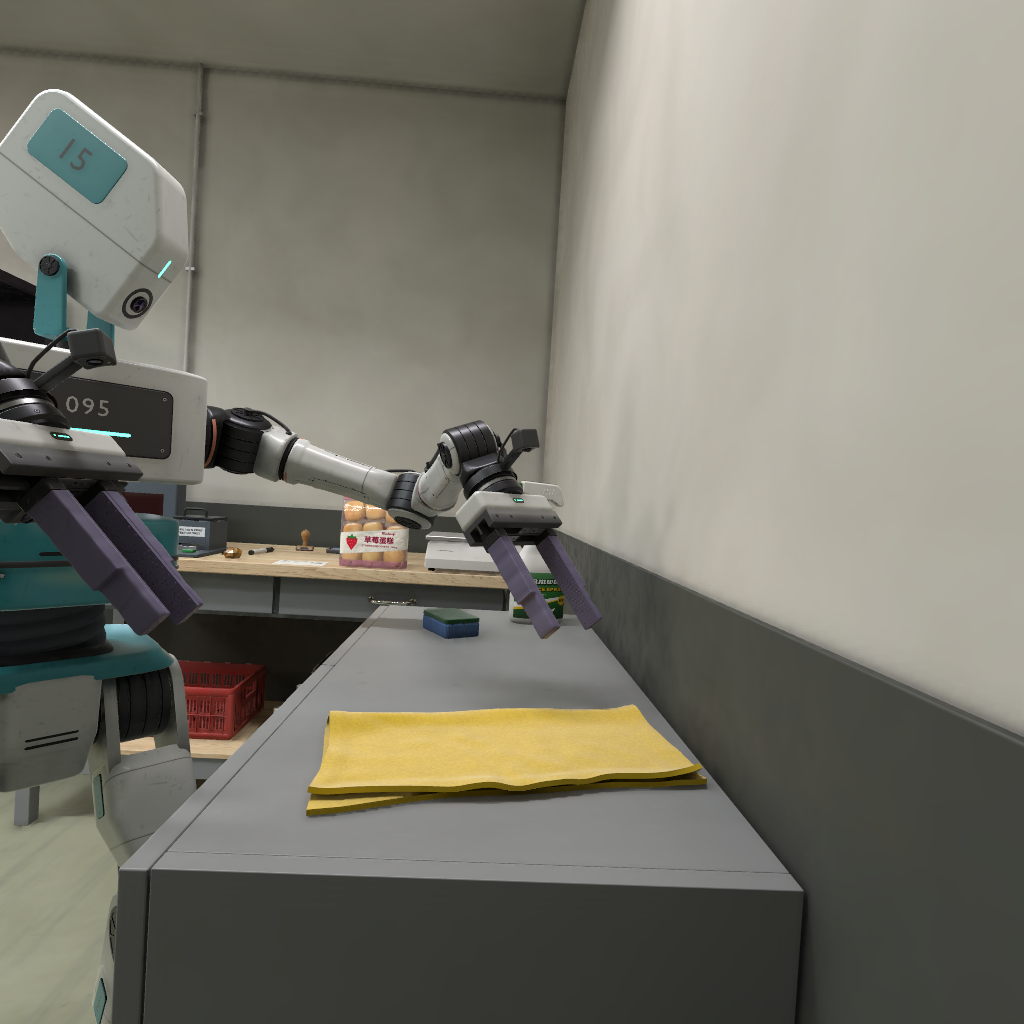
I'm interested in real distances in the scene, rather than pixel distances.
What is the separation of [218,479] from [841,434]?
245.5 centimetres

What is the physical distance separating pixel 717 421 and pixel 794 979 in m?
0.44

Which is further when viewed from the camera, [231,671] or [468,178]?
[468,178]

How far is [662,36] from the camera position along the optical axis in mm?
918

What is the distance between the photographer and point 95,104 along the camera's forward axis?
2.37 meters

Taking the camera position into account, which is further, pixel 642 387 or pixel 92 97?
pixel 92 97

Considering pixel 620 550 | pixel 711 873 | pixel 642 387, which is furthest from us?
pixel 620 550

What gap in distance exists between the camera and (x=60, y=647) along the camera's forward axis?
89.1 centimetres

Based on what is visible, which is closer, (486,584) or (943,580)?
(943,580)

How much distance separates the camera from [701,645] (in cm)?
58.6

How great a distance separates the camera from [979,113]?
0.950 feet

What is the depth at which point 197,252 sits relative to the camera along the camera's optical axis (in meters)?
2.40

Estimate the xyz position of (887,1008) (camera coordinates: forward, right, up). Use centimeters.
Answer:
(30.4, 18.8, -24.8)

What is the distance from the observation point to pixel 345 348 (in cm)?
242.7

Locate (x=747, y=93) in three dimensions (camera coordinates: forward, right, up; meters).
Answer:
(0.575, 0.223, 0.396)

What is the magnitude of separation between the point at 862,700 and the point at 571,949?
23.1 cm

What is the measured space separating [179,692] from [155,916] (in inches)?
29.45

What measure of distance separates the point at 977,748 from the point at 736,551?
286 millimetres

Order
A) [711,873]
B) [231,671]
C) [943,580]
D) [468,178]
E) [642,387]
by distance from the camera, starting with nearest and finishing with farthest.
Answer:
[943,580]
[711,873]
[642,387]
[231,671]
[468,178]

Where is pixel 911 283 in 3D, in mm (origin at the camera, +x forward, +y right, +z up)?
(330, 217, 124)

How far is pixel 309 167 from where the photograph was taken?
94.72 inches

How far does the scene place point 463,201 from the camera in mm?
2434

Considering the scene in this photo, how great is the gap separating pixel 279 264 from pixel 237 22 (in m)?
0.79
